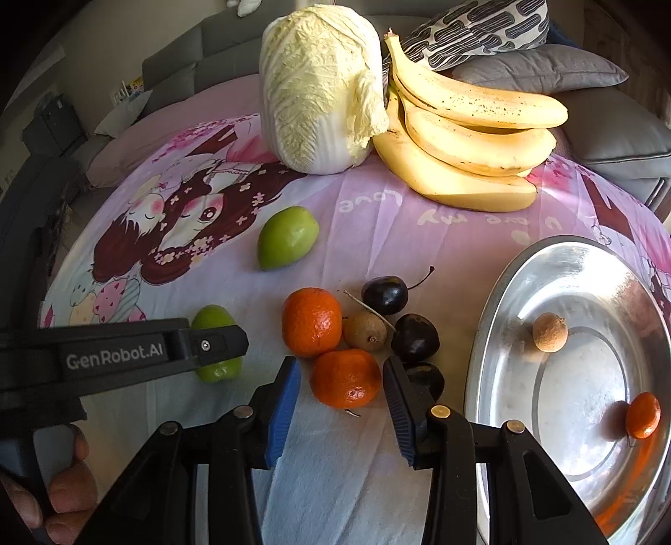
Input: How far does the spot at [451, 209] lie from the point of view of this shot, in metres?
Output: 0.201
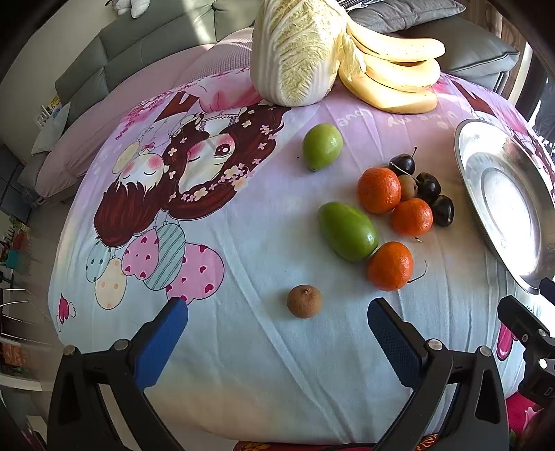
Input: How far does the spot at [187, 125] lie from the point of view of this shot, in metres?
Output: 0.270
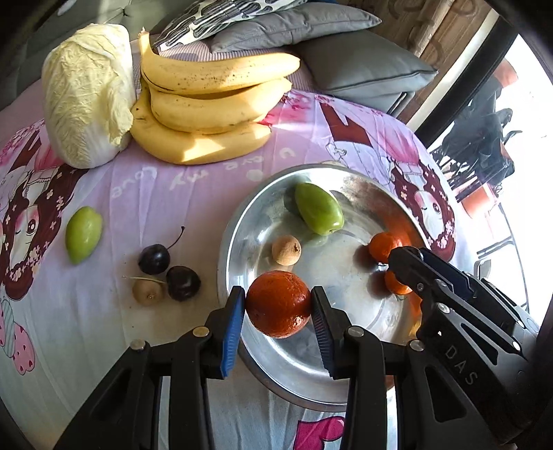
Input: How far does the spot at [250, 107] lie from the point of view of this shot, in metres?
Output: 0.193
